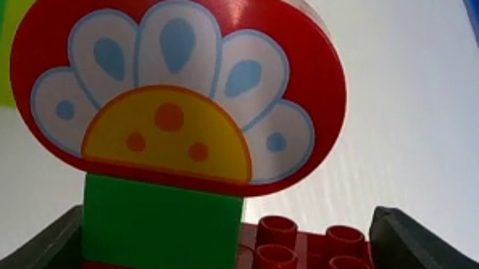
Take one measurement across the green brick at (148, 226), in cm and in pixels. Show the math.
Real size ≈ 3.1 cm
Opposite edges: (83, 216), (237, 240)
Apparent size = √((237 − 83)² + (240 − 216)²) = 156 px
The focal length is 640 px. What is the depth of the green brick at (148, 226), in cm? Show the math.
Distance from the camera = focal length × real size / apparent size = 640 × 3.1 / 156 = 12.7 cm
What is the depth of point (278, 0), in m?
0.110
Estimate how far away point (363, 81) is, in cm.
31.0
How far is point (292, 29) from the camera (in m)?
0.111
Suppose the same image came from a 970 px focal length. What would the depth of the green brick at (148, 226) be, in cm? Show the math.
Distance from the camera = focal length × real size / apparent size = 970 × 3.1 / 156 = 19.3 cm
